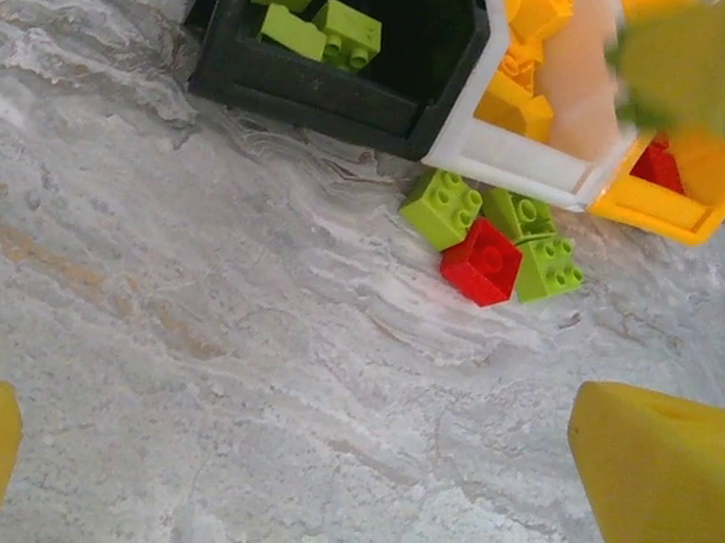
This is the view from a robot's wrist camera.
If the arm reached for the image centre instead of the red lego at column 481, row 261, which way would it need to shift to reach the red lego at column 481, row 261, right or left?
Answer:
right
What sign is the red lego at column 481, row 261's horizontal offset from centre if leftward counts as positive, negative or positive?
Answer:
negative
